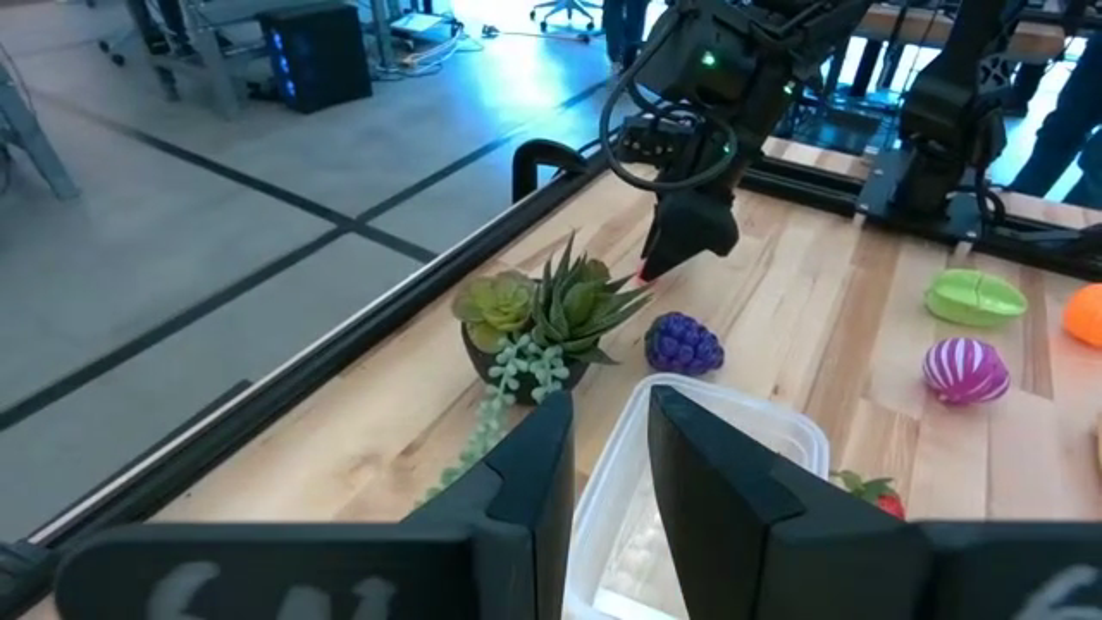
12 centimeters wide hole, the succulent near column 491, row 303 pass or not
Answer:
Yes
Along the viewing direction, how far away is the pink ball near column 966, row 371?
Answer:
About 40.8 centimeters
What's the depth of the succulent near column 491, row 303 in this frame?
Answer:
About 39.2 centimeters
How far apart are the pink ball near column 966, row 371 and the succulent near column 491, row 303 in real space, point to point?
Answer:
About 35.2 centimeters
